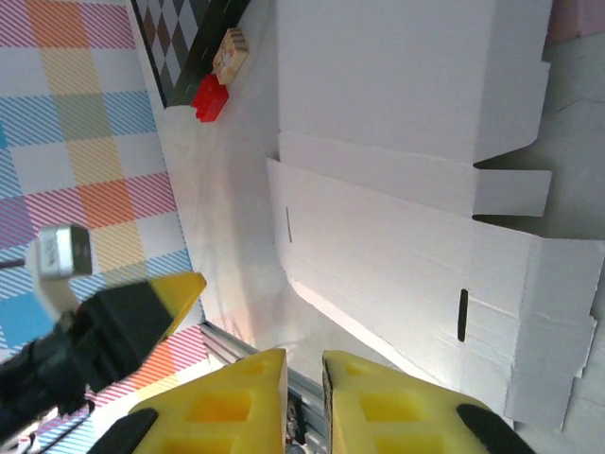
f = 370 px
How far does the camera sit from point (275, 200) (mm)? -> Approximately 417 mm.
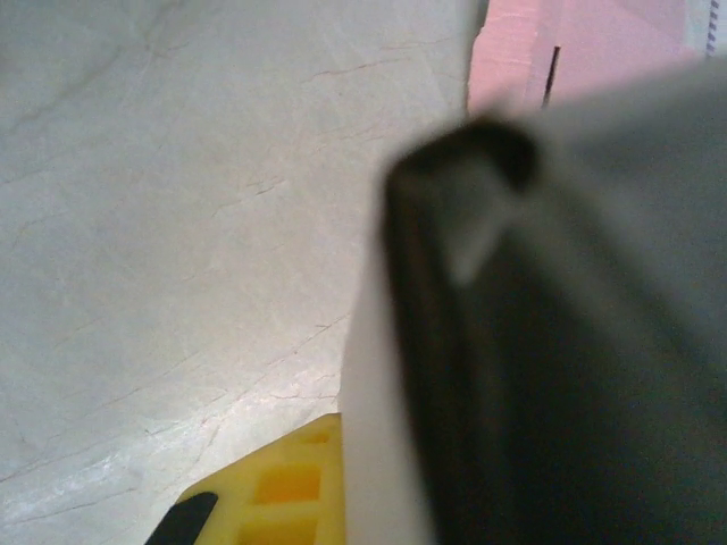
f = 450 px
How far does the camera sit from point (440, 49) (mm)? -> Approximately 260 mm.
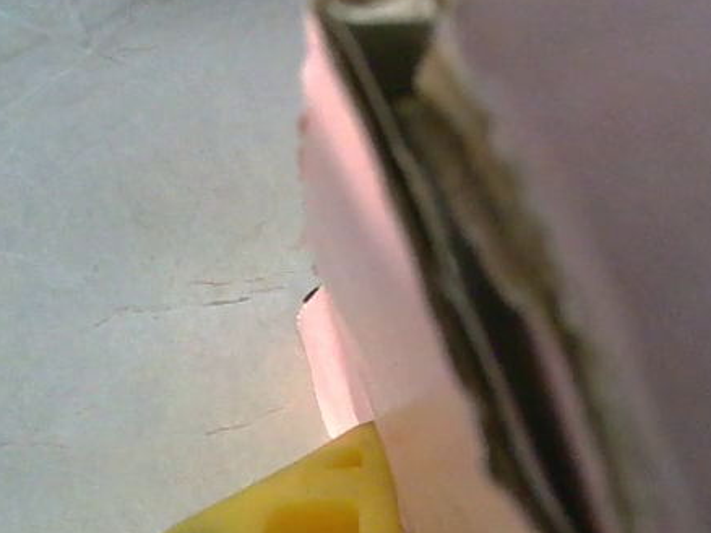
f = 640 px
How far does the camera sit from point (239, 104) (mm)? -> Approximately 158 mm.
